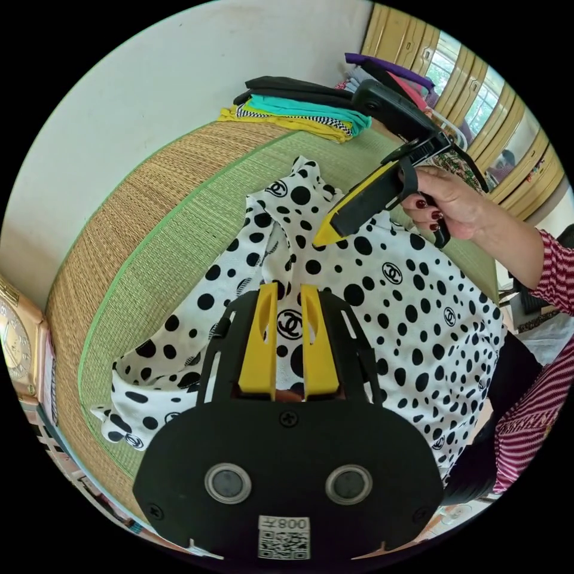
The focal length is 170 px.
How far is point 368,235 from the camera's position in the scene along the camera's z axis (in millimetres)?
235

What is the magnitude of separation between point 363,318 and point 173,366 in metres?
0.241

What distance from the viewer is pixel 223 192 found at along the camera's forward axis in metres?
0.238

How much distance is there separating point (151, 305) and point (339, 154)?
48.1 cm

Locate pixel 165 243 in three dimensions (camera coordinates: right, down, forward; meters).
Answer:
(-0.184, -0.072, 0.204)

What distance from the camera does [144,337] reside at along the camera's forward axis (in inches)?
6.55

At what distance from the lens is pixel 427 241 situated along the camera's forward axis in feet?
0.746

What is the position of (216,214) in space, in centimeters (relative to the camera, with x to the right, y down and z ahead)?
(-11.1, -11.7, 22.5)

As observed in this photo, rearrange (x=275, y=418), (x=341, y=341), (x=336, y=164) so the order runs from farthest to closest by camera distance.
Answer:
(x=336, y=164), (x=341, y=341), (x=275, y=418)

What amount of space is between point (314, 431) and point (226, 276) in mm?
180

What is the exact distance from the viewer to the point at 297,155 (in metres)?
0.289

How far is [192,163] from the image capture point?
10.18 inches

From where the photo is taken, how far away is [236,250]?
197 mm

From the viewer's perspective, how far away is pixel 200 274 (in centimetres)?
19.8

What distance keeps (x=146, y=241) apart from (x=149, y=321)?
127 millimetres

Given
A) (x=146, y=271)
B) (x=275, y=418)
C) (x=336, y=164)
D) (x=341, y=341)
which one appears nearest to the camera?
(x=275, y=418)

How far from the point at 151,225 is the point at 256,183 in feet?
0.638

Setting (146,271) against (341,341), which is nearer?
(341,341)

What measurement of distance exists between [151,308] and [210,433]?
8.27 inches

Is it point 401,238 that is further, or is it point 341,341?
point 401,238

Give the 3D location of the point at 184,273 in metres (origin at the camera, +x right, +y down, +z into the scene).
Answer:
(-0.140, -0.025, 0.196)

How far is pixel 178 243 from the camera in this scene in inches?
8.11

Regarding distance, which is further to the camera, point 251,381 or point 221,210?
point 221,210
